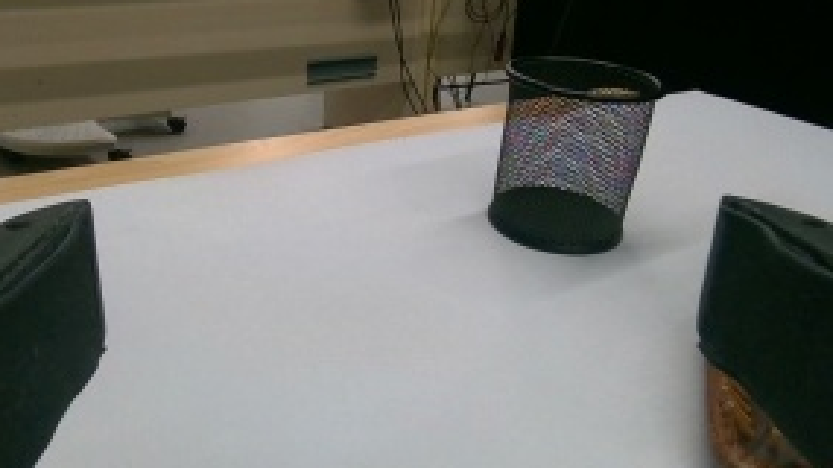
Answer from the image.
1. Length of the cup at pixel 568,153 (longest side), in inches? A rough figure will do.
5in.
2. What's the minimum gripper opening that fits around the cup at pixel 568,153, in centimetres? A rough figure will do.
8cm.
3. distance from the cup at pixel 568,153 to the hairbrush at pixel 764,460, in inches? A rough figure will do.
7in.
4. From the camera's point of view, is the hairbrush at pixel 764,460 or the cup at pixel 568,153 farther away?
The cup.
